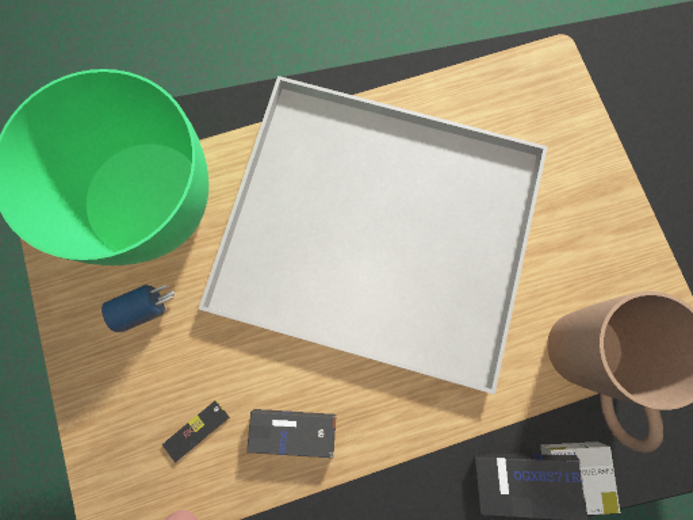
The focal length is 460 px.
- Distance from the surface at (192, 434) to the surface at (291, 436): 0.098 metres
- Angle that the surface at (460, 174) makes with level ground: 0 degrees
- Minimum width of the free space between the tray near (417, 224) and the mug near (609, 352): 0.045 metres
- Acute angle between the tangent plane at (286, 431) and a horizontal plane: 0 degrees
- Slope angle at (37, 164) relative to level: 81 degrees
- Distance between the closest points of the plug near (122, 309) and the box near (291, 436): 0.130 metres
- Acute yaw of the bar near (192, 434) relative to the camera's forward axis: 48 degrees
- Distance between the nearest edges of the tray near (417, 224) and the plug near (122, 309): 0.026 metres
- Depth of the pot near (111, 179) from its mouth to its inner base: 0.101 metres
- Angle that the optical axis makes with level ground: 79 degrees
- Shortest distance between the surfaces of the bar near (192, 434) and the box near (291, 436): 0.023 metres
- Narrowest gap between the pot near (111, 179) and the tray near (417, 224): 0.025 metres
